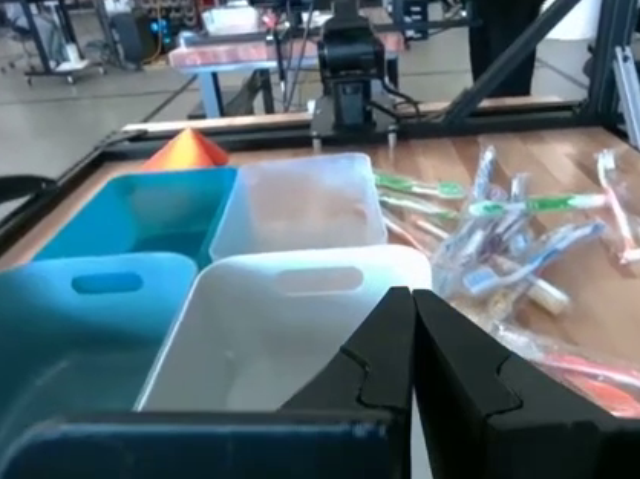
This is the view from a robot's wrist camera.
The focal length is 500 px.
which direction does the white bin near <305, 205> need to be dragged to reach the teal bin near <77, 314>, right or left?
left
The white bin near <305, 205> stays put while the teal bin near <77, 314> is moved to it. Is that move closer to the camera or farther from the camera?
farther
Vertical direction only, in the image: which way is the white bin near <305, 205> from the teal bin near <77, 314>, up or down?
up
